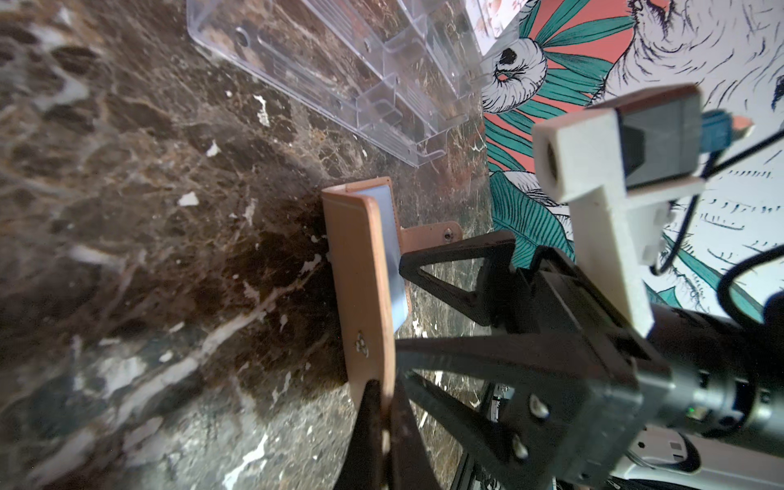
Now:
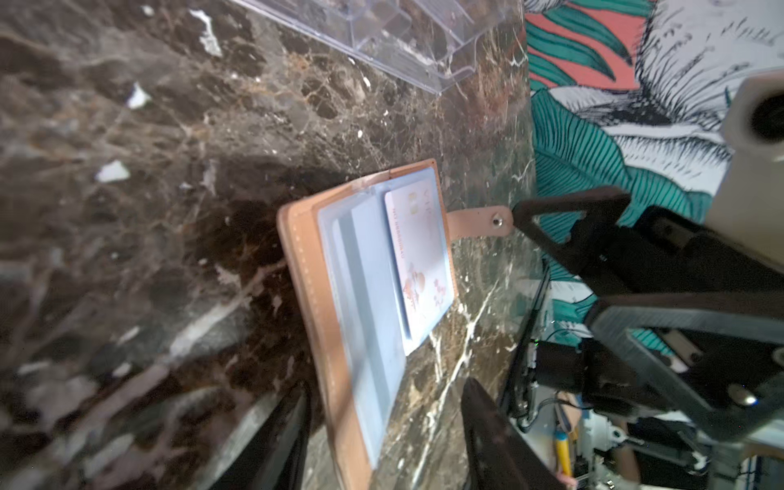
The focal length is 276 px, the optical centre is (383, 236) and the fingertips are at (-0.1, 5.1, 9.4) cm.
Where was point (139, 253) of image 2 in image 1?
[194, 262]
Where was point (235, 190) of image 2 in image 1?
[265, 224]
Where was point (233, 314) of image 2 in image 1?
[250, 325]
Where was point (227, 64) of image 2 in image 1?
[271, 132]
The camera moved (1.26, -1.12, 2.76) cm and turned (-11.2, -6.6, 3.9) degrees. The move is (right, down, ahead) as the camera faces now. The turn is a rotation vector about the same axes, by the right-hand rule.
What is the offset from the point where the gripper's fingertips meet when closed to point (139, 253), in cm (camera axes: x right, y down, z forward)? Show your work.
Match in image 1: (194, 262)
Lens distortion: small
Without the rotation = (194, 262) rotated by (11.2, 6.6, -3.9) degrees = (238, 219)
Disparity in x = 238 - 139 = 99 px
Pixels from centre = 238 - 383 = -145 px
Depth = (focal length * move right - pixels from centre * move ahead) / disparity = (276 * 1.26 - (-145) * 2.76) / 99 = (347.76 - (-400.2)) / 99 = 747.96 / 99 = 7.6 cm
Right of the camera = (x - centre x) * depth / focal length = (139 - 383) * 7.6 / 276 = -6.7 cm
Down from the camera = (y - centre y) * depth / focal length = (253 - 236) * 7.6 / 276 = 0.5 cm
Offset = (right, down, depth) - fingertips = (-6.7, 0.5, 7.6) - (-0.1, 5.1, 9.4) = (-6.6, -4.6, -1.8) cm
Would closing now pinch that exact spot? no
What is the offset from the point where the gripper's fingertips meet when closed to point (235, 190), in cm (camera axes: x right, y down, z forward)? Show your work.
Match in image 1: (265, 224)
Lens distortion: small
Without the rotation = (265, 224) rotated by (11.2, 6.6, -3.9) degrees = (296, 177)
Disparity in x = 296 - 235 = 61 px
Pixels from centre = 296 - 383 = -87 px
Depth = (focal length * move right - pixels from centre * move ahead) / disparity = (276 * 1.26 - (-87) * 2.76) / 61 = (347.76 - (-240.12)) / 61 = 587.88 / 61 = 9.6 cm
Right of the camera = (x - centre x) * depth / focal length = (235 - 383) * 9.6 / 276 = -5.1 cm
Down from the camera = (y - centre y) * depth / focal length = (190 - 236) * 9.6 / 276 = -1.6 cm
Offset = (right, down, depth) - fingertips = (-5.1, -1.6, 9.6) - (-0.1, 5.1, 9.4) = (-5.0, -6.7, 0.2) cm
Would closing now pinch that exact spot? no
